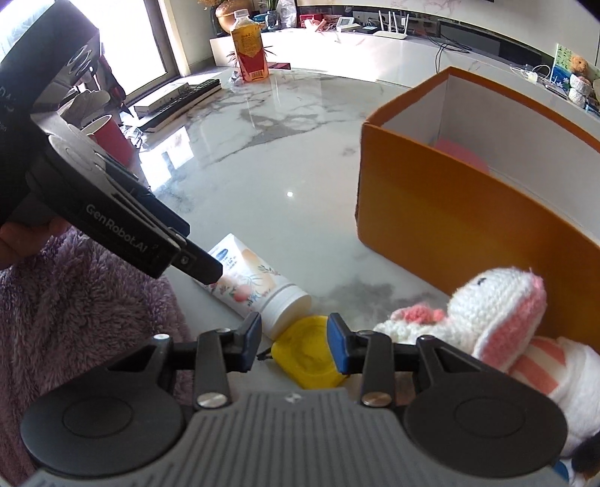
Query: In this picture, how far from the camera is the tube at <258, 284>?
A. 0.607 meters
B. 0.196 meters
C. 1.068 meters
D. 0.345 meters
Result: B. 0.196 meters
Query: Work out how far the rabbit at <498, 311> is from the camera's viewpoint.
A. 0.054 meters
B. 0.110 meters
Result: B. 0.110 meters
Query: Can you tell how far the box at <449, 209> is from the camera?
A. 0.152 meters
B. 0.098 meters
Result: A. 0.152 meters
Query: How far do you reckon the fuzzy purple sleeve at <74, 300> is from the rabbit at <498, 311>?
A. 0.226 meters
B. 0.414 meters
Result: A. 0.226 meters
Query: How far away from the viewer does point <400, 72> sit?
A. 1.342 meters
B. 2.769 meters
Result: A. 1.342 meters
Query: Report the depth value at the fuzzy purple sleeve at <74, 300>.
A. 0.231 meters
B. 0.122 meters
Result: B. 0.122 meters
